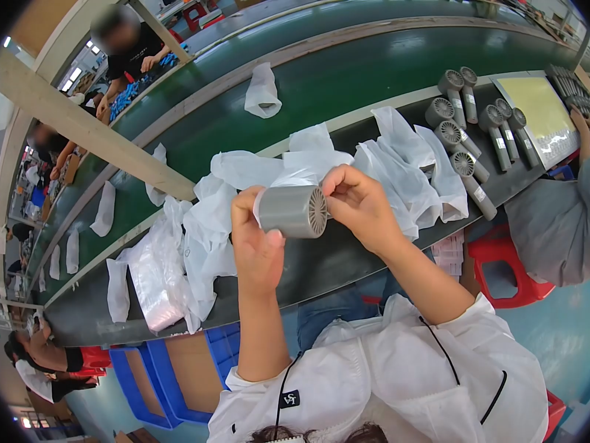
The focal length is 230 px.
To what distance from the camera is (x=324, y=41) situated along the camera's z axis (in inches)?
21.87

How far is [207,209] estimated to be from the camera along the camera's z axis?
1.480 feet

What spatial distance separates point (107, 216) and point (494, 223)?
1.587 meters

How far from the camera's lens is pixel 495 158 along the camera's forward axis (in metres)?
0.368

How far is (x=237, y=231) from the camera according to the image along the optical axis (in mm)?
259

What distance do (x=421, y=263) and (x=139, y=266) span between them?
1.988 ft

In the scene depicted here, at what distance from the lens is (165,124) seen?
64.5cm

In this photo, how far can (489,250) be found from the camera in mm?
752

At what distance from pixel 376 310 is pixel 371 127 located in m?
0.402

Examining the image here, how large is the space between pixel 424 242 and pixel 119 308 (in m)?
0.793

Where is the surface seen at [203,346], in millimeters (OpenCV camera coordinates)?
(-482, 654, 986)

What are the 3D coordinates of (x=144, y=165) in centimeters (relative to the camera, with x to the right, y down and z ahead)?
(-27.6, -10.2, 33.9)

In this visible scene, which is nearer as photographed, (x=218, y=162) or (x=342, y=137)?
(x=342, y=137)

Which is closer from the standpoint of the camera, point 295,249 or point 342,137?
point 342,137

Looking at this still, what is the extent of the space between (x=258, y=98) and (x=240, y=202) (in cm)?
35.7

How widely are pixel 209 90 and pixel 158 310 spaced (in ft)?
2.168

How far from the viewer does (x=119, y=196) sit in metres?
0.636

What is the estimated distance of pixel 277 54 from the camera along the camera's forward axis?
0.579m

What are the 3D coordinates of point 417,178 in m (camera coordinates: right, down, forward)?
(0.209, -0.074, 0.343)

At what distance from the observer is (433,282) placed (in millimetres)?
261
